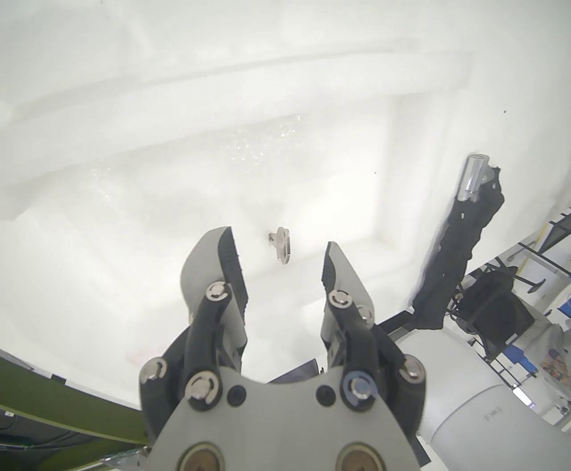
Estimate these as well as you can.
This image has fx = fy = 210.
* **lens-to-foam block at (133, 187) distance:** 12.3 cm
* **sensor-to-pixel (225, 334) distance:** 8.0 cm
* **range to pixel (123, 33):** 8.9 cm
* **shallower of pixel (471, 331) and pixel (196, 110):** pixel (196, 110)
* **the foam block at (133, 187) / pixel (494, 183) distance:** 35.7 cm
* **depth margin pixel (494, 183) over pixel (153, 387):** 17.0 cm
